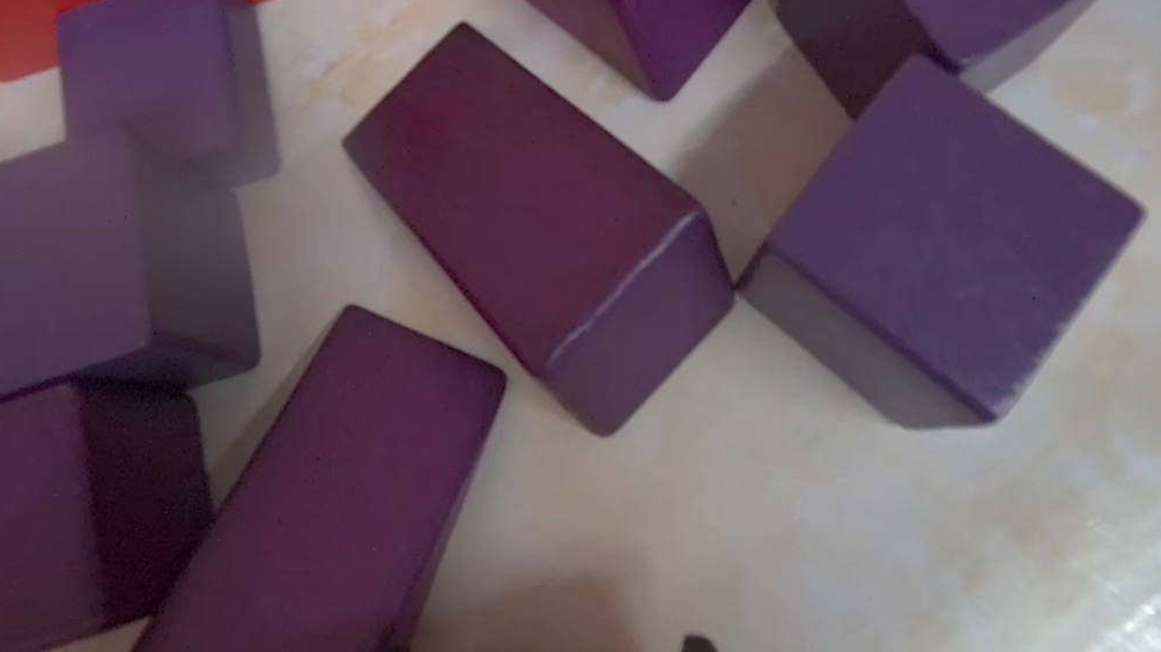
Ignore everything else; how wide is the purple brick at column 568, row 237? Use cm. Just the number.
2.8

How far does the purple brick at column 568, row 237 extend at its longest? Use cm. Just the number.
6.0

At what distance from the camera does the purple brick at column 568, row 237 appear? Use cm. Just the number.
10.2

